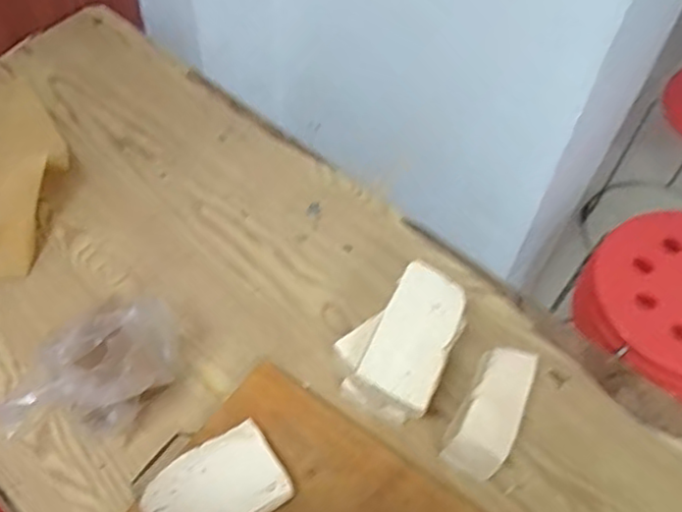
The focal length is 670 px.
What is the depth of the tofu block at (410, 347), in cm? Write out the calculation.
Edges: (443, 274), (386, 398)
Actual span ≈ 13.8 cm
Span in pixels = √((443 − 386)² + (398 − 274)²) = 136 px
Depth = focal length × actual span / span in pixels = 670 × 13.8 / 136 = 68.0 cm
